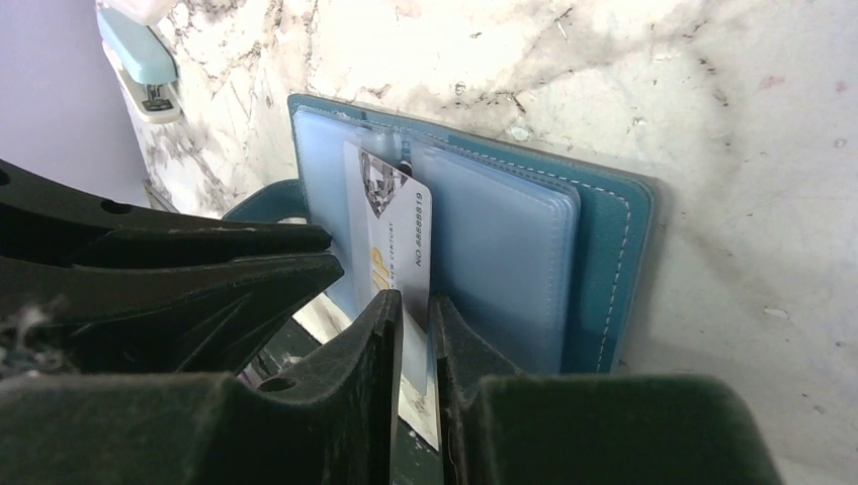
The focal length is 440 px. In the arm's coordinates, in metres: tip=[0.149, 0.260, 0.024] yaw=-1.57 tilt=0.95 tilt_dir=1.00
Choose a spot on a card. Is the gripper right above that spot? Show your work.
Card: pixel (389, 197)
Spot straight below the gripper: (418, 299)
Offset right in the picture ≈ -0.013 m
Offset up in the picture ≈ 0.034 m
Picture right, in the arm's axes = (cos(yaw), sin(yaw)) = (cos(-1.57), sin(-1.57)) = (0.001, -1.000)
Picture up, in the arm's axes = (-sin(yaw), cos(yaw)) = (1.000, 0.001)
Move = offset right × picture right + offset up × picture up = -0.013 × (0.001, -1.000) + 0.034 × (1.000, 0.001) = (0.034, 0.013) m
Goal = tip + move = (0.149, 0.260) + (0.034, 0.013) = (0.183, 0.273) m
Distance to move = √(0.034² + 0.013²) = 0.036 m
Lined up (within 0.02 m)? 0.036 ≥ 0.02, so no
